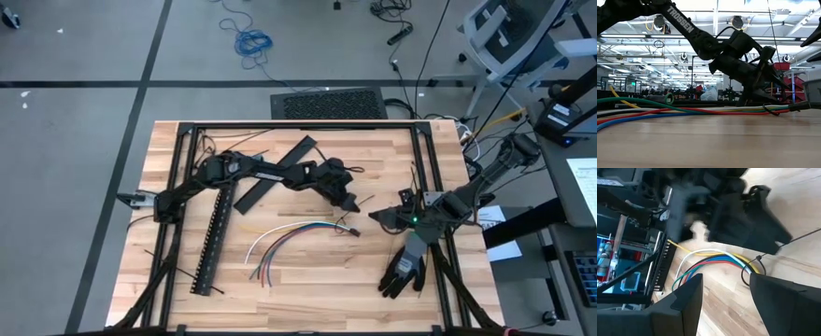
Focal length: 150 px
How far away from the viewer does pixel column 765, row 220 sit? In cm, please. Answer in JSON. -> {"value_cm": 20.1}
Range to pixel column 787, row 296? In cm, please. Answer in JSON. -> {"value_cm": 6.6}
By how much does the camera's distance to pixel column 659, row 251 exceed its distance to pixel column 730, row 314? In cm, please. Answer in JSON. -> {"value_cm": 41.8}
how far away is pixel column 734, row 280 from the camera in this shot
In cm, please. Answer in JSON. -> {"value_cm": 29.3}
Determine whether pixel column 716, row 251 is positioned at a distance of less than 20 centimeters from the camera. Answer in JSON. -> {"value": false}
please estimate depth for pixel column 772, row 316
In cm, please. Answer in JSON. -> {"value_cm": 7.1}
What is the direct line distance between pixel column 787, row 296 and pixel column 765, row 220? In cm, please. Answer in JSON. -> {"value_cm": 15.4}
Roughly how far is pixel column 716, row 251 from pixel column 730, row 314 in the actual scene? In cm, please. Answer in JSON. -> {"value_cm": 14.5}
